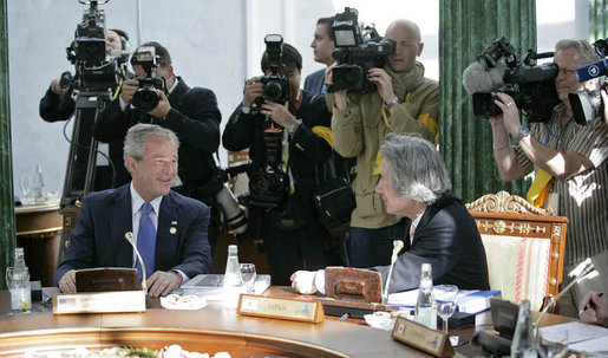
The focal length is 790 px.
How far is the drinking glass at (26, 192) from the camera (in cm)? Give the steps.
Edge pixels: (25, 176), (25, 204)
True span ~ 20.5 cm
Span in the image = 204 - 176 = 28 px
Depth = focal length * true span / span in the image = 790 * 20.5 / 28 = 578.4 cm
